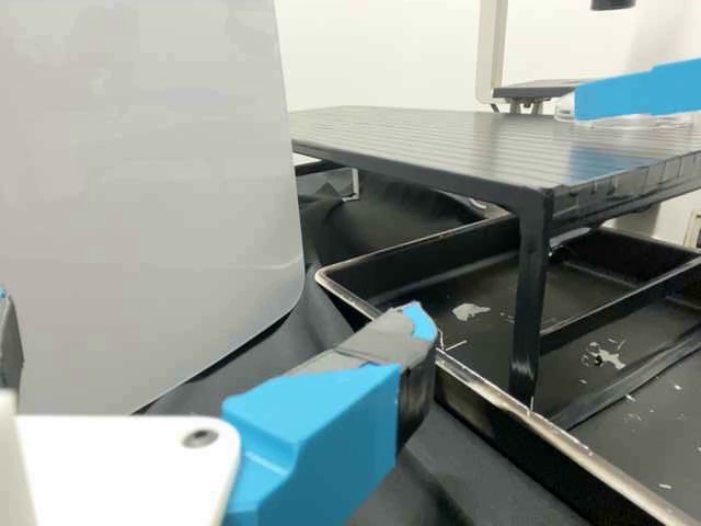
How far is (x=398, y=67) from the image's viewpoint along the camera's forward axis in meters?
0.96

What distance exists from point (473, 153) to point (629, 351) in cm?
19.4

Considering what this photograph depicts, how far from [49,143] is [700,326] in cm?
47.2

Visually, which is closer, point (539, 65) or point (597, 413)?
point (597, 413)

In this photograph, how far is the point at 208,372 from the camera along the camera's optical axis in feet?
1.22

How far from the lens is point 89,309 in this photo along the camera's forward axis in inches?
11.35

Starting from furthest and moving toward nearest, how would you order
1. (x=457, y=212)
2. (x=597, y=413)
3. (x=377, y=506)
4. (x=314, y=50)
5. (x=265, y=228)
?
(x=314, y=50), (x=457, y=212), (x=265, y=228), (x=597, y=413), (x=377, y=506)

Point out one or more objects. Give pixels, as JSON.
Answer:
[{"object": "dish", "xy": [565, 109]}]

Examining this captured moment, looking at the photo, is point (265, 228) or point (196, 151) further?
point (265, 228)

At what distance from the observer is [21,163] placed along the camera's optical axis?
0.24 metres

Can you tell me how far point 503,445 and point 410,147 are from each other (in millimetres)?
211

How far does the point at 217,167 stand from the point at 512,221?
348 millimetres

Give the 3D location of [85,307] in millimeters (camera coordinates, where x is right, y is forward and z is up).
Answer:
(-151, 286, -25)

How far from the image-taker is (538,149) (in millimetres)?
318

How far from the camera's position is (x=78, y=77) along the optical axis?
0.850 feet

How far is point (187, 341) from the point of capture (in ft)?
1.15

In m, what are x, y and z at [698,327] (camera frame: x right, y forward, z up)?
(0.280, 0.397, -0.050)

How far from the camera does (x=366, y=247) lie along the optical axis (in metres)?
0.63
